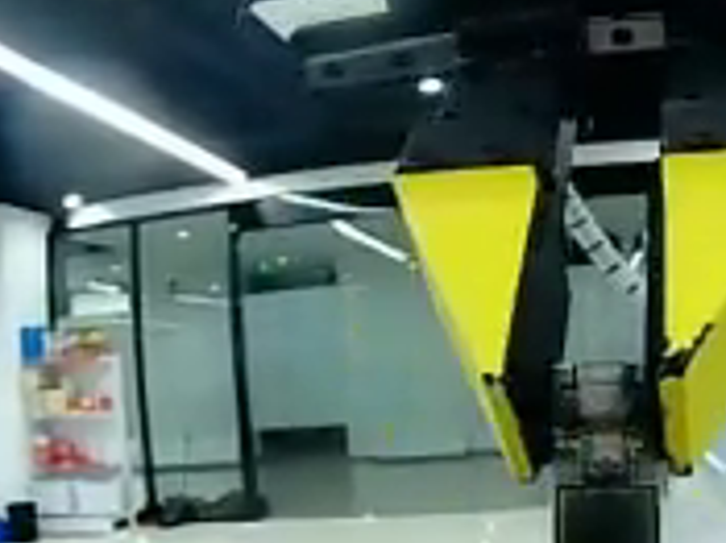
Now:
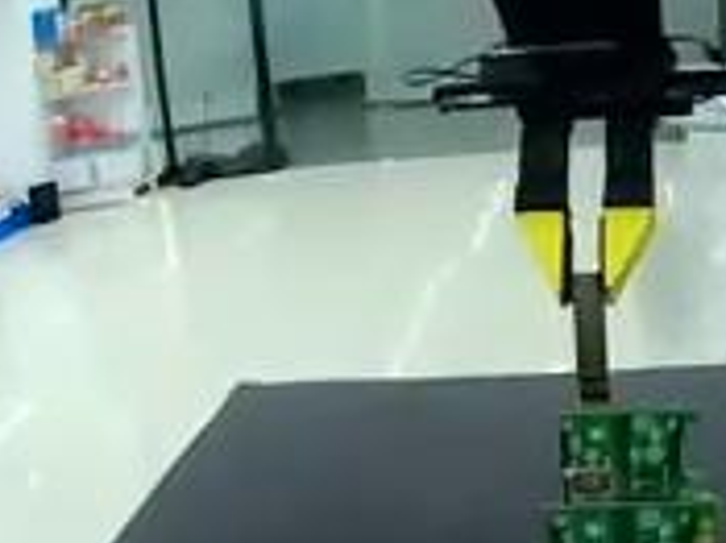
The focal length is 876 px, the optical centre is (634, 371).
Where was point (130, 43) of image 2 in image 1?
[115, 374]
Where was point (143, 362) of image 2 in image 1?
out of view
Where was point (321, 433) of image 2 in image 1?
out of view
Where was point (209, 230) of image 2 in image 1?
out of view
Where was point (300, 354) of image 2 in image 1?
out of view
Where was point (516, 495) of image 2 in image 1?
out of view
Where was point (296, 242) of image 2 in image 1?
out of view
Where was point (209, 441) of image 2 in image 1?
out of view
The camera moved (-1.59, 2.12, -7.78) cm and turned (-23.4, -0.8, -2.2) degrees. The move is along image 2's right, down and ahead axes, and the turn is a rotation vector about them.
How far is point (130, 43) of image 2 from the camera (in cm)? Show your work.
Match in image 1: (115, 374)
Lens distortion: too large to triangulate
Depth ≈ 460.9 cm
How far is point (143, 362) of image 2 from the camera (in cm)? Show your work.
Match in image 1: out of view, so can't triangulate
Depth ≈ 279.8 cm
